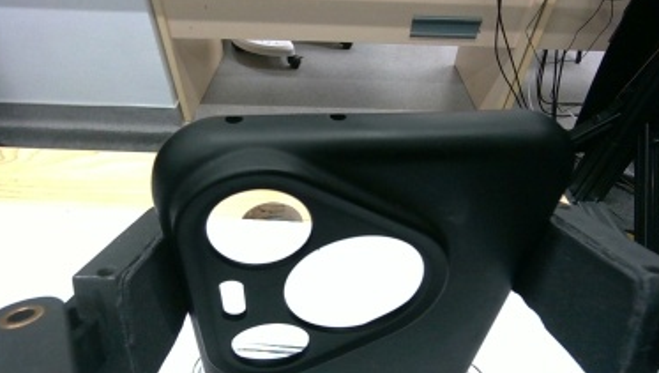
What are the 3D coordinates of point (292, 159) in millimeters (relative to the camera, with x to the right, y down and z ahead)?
(-7, -5, 69)

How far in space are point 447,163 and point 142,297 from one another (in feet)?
0.20

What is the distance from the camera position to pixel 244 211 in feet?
0.97

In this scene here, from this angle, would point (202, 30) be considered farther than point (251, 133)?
Yes

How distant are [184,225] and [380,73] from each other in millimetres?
1846

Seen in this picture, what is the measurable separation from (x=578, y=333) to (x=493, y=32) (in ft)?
4.41

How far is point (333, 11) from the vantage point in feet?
3.94

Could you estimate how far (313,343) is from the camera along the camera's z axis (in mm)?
89

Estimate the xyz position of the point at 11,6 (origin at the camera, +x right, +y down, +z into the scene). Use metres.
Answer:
(-0.983, -0.558, 1.165)

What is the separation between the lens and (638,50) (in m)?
0.94

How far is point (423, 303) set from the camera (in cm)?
8.7

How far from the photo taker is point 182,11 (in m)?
1.21

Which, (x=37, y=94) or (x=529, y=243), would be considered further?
(x=37, y=94)

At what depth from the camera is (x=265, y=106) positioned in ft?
5.17

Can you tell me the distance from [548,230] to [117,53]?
147.6 cm

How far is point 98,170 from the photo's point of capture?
34.1 cm

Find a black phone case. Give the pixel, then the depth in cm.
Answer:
(479, 209), 7.7 cm

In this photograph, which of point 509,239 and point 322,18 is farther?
point 322,18
